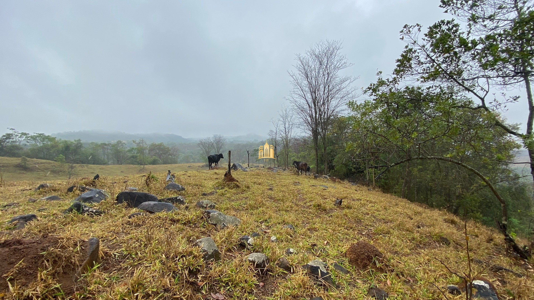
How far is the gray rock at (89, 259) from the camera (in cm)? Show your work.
Opposite edges: (94, 237), (80, 276)
Physical size ≈ 41.4 cm
Apparent size = √((94 - 80)² + (276 - 237)²) = 41 px
Focal length ≈ 180 px
Depth = focal length × physical size / apparent size = 180 × 41.4 / 41 = 181.8 cm
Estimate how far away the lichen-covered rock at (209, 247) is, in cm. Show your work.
Opposite edges: (202, 237), (216, 260)
Physical size ≈ 32.2 cm
Apparent size = √((216 - 202)² + (260 - 237)²) = 27 px
Depth = focal length × physical size / apparent size = 180 × 32.2 / 27 = 214.7 cm
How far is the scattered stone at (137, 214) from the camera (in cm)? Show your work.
Opposite edges: (128, 217), (148, 213)
Physical size ≈ 34.4 cm
Apparent size = √((148 - 128)² + (217 - 213)²) = 20 px
Depth = focal length × physical size / apparent size = 180 × 34.4 / 20 = 309.6 cm
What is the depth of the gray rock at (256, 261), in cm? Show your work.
Opposite edges: (248, 255), (265, 271)
Physical size ≈ 27.9 cm
Apparent size = √((265 - 248)² + (271 - 255)²) = 23 px
Depth = focal length × physical size / apparent size = 180 × 27.9 / 23 = 218.3 cm
